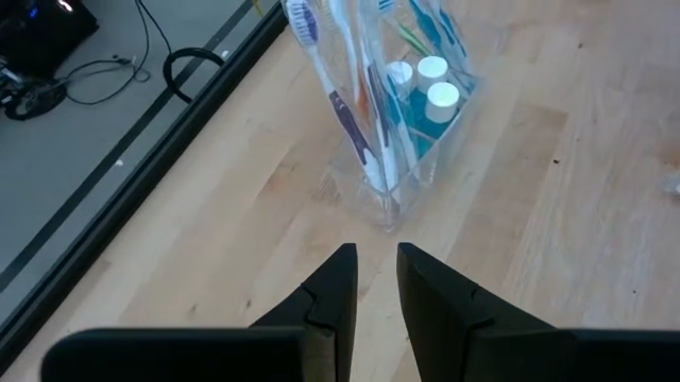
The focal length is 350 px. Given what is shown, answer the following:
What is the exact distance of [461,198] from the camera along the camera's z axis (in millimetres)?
309

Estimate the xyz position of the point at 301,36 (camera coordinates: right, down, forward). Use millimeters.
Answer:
(-27, -101, 220)

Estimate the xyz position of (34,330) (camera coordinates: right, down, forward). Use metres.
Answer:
(-0.284, 0.126, 0.315)

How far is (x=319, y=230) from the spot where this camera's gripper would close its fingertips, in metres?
0.210

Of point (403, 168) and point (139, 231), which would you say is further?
point (139, 231)

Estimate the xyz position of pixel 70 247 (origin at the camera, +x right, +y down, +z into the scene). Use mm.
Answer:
(-264, 52, 330)

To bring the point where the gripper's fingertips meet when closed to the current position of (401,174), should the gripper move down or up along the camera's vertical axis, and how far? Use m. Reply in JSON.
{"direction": "up", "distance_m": 0.035}

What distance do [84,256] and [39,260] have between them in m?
1.429

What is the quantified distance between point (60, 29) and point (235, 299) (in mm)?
2360

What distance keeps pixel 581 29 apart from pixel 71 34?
2.471 metres

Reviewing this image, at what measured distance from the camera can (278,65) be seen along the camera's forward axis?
416 millimetres

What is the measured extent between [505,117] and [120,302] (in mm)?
407

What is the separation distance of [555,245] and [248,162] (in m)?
0.295

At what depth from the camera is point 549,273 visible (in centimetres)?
27.0

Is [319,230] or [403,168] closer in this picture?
[403,168]

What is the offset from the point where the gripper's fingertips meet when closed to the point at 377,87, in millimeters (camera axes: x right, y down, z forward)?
(15, -95, 134)

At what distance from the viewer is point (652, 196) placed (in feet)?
0.928

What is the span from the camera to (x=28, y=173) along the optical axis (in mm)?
1581

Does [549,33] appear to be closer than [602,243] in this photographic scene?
No

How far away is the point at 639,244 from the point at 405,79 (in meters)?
0.226

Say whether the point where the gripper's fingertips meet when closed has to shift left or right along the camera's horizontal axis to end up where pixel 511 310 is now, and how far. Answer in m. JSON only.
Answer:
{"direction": "right", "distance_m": 0.021}

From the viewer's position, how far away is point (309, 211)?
327mm

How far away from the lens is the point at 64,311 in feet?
1.054

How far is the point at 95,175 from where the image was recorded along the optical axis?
4.946ft

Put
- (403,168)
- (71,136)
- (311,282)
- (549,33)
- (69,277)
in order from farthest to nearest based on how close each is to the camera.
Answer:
(71,136) > (549,33) > (69,277) > (403,168) > (311,282)

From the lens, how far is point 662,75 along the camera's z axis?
1.078 feet

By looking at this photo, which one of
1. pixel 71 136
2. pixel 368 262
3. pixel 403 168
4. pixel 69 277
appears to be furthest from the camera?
pixel 71 136
